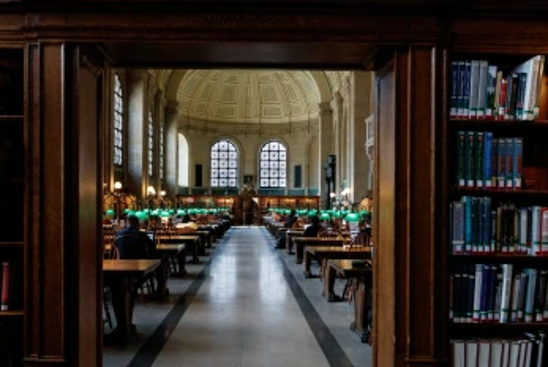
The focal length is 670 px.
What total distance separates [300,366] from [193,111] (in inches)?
1556

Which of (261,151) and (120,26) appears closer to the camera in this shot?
(120,26)

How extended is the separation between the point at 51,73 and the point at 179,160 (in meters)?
41.0

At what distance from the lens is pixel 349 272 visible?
847 cm

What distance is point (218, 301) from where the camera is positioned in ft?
37.8

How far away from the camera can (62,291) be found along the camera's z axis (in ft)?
13.4

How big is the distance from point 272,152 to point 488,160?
4347 cm

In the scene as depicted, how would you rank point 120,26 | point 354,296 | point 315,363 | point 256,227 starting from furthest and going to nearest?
point 256,227, point 354,296, point 315,363, point 120,26

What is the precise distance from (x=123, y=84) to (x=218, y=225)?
25.1 feet

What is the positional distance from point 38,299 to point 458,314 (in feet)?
8.55

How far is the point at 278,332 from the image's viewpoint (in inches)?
349

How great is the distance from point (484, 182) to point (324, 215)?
20958 millimetres

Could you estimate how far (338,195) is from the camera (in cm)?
3412

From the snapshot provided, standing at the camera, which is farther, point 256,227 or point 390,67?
point 256,227

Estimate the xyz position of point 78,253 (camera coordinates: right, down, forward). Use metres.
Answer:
(-1.23, 0.44, 4.17)

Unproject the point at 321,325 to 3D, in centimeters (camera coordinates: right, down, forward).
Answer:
(66, 198, 947)

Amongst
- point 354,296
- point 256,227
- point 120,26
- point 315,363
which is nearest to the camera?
point 120,26

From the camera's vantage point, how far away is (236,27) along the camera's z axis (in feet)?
13.4

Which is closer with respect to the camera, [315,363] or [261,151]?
[315,363]

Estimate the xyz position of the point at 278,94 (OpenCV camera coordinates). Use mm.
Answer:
(314, -6216, 46258)

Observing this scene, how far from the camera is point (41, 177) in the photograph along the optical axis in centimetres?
407

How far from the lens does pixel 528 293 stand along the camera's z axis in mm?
4236

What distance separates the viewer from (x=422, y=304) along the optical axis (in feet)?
13.5
